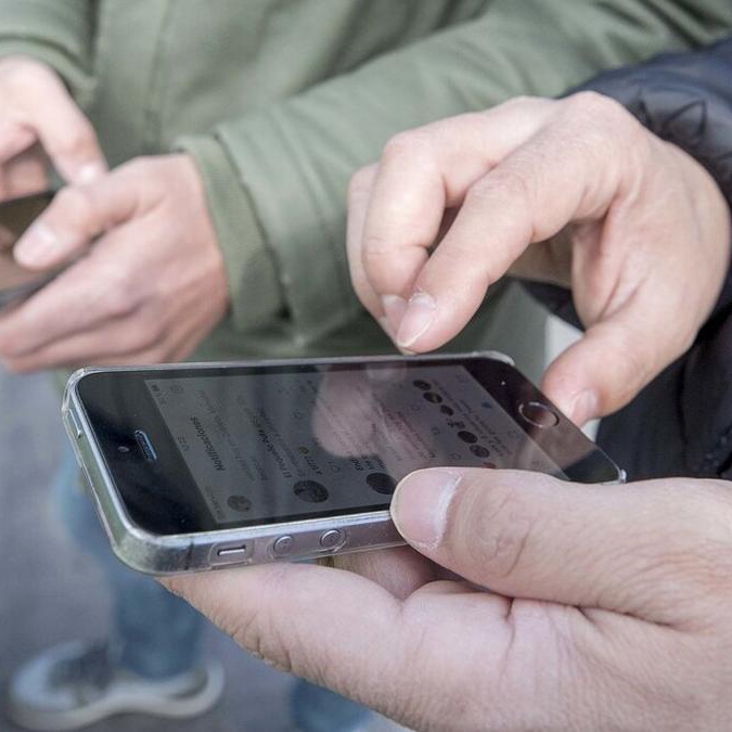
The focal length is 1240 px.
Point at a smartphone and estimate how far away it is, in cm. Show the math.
Pixel: (297, 451)
Endpoints: (87, 471), (570, 423)
Size in the image = √((570 - 87)² + (471 - 423)²) = 485 px
Real size ≈ 10.8 cm
Distance = focal length · real size / size in the image = 1240 · 10.8 / 485 = 27.6 cm
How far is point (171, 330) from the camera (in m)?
0.382
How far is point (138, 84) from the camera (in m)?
0.399
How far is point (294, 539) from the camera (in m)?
0.251
